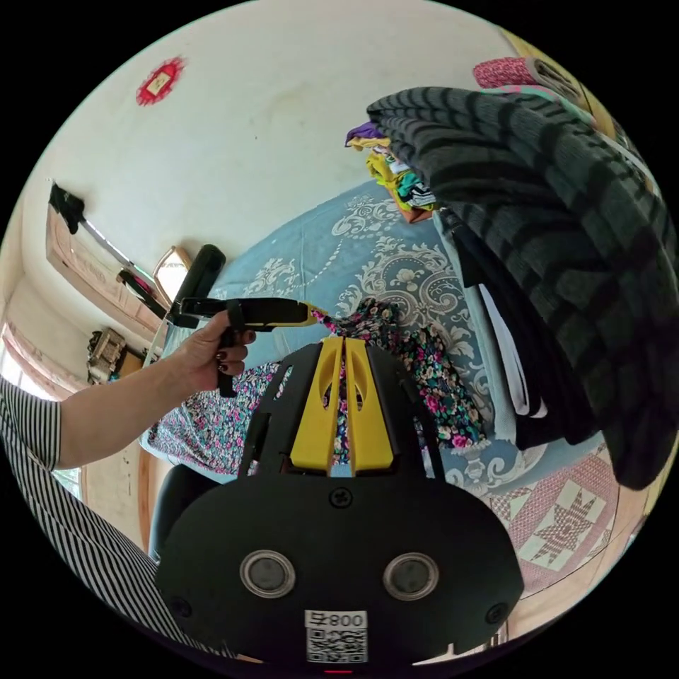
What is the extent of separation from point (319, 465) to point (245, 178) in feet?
3.98

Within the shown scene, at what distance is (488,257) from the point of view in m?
0.18

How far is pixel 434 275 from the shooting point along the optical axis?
14.86 inches

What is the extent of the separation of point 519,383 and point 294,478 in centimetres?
23.5

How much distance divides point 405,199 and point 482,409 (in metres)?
0.53

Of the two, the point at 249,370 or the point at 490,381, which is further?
the point at 249,370

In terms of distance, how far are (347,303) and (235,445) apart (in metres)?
0.44

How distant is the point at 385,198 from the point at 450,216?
55.3 cm

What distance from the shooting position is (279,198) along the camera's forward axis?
845 millimetres

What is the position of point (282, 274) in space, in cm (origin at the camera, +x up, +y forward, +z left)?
(26.6, 69.2, 22.2)

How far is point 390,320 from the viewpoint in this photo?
0.35 m

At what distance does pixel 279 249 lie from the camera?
2.704 feet

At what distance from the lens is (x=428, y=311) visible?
1.147ft

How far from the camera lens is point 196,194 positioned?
726mm

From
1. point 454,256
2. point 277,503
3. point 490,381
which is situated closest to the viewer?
point 277,503

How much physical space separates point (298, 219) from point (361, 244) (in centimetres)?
58.6

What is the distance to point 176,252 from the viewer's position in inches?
36.66

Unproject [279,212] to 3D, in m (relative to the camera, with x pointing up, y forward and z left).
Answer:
(0.724, 0.912, 0.341)

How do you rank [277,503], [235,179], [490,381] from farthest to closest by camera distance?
[235,179]
[490,381]
[277,503]

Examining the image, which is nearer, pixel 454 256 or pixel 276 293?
pixel 454 256

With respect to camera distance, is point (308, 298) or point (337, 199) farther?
point (337, 199)

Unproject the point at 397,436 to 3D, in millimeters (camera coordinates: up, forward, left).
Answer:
(-33, 67, -20)

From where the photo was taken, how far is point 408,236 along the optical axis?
47.1 centimetres
